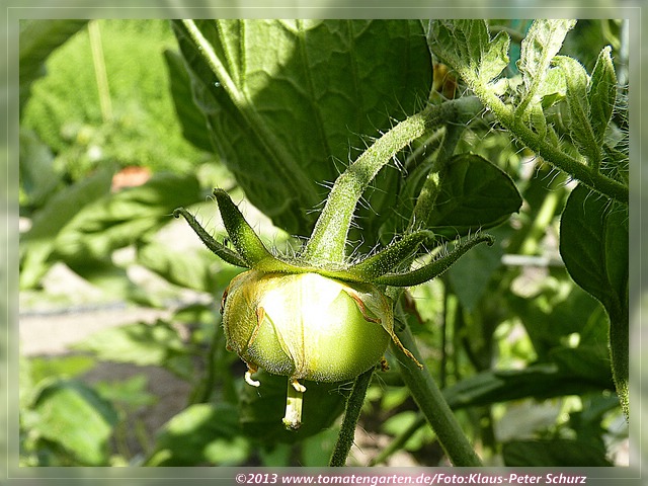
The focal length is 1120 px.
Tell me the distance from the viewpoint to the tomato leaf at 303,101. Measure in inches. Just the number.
6.7
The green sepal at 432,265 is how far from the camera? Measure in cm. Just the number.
12.5
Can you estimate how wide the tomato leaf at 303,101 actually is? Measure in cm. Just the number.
3.4
